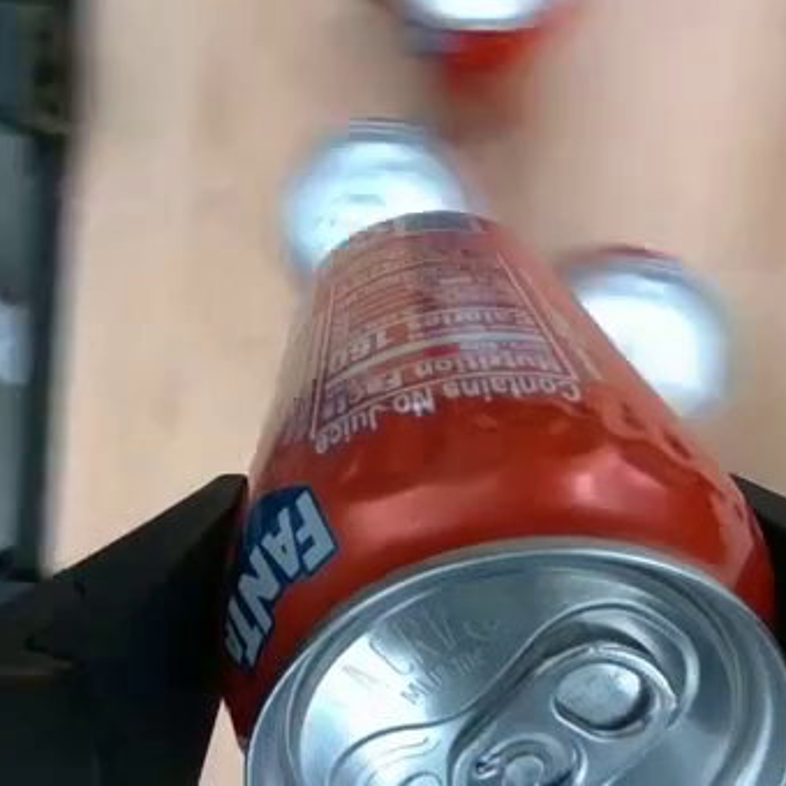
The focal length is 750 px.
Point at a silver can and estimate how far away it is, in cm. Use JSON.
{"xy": [553, 660], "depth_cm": 7.2}
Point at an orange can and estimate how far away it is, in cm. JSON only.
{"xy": [498, 604], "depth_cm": 7.0}
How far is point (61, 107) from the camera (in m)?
0.327
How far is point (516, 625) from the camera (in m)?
0.071
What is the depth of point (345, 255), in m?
0.143
